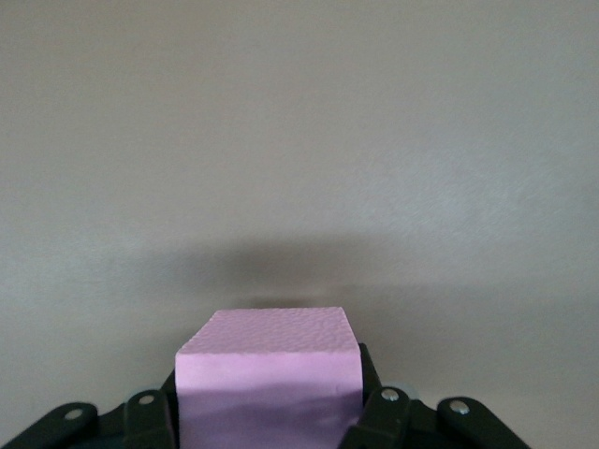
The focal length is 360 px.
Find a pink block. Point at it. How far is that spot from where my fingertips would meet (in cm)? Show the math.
Where the fingertips would meet: at (277, 357), depth ≈ 16.4 cm
Pink block: at (269, 378), depth ≈ 11.3 cm
Forward = object depth − fingertip depth = 11.3 − 16.4 = -5.1 cm
Right of the fingertips ≈ 0.1 cm
Down from the fingertips ≈ -1.2 cm
Straight-line distance = √(forward² + right² + down²) = √((-5.1)² + 0.1² + (-1.2)²) = 5.2 cm
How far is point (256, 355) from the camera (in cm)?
11.3
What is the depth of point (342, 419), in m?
0.114
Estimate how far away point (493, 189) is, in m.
0.218
